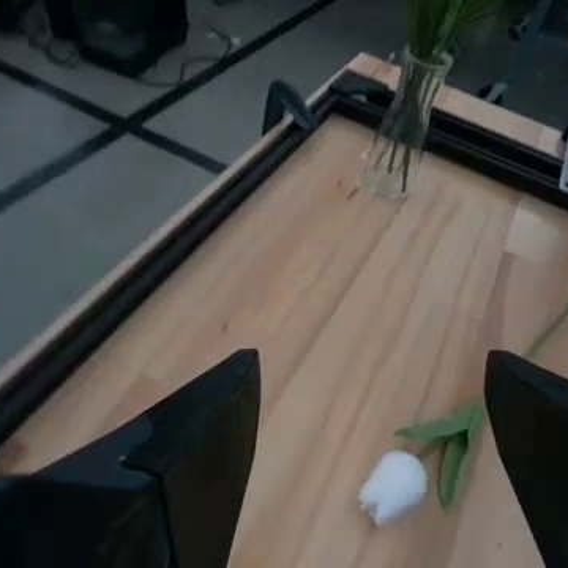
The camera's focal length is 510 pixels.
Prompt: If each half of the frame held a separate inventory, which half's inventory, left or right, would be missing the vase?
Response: Left

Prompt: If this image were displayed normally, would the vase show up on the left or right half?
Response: Right

